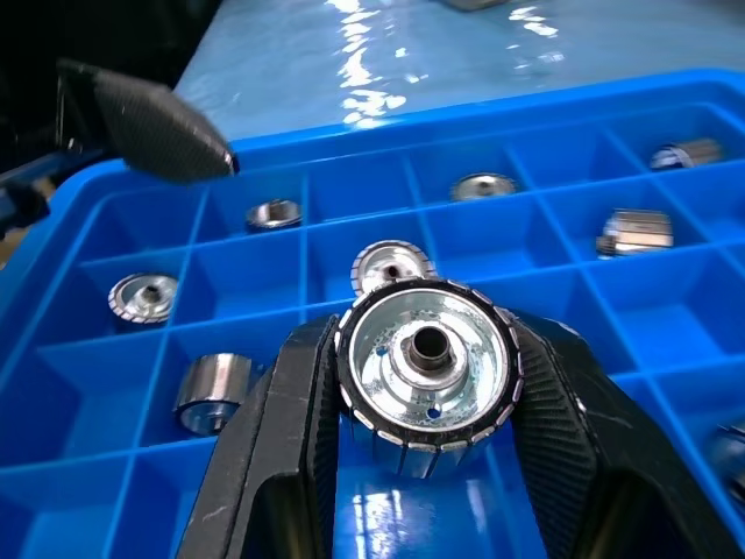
I'm curious how wide the metal roller @ (431, 372) is. Round it. Tell me briefly.
Around 3 centimetres across.
Estimate depth: the metal roller @ (431, 372). Round it. Tell me briefly.
Around 8 centimetres.
